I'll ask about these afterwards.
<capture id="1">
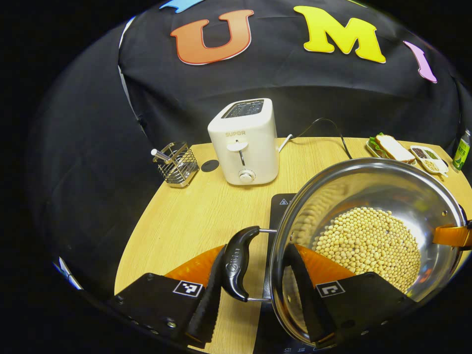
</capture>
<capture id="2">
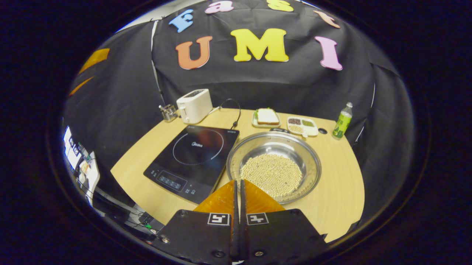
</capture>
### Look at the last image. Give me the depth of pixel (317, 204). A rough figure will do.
Along the camera's viewing axis, pixel (317, 204) is 0.23 m out.

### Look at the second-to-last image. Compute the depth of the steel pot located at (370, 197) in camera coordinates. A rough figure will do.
The distance between the lens and the steel pot located at (370, 197) is 0.16 m.

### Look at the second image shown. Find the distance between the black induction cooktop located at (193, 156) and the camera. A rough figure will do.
The black induction cooktop located at (193, 156) appears at a camera distance of 0.37 m.

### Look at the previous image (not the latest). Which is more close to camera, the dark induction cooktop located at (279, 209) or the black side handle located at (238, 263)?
Between the dark induction cooktop located at (279, 209) and the black side handle located at (238, 263), the one more in the foreground is the black side handle.

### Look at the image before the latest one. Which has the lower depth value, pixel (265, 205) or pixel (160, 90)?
Between pixel (265, 205) and pixel (160, 90), the one that comes first in depth is pixel (265, 205).

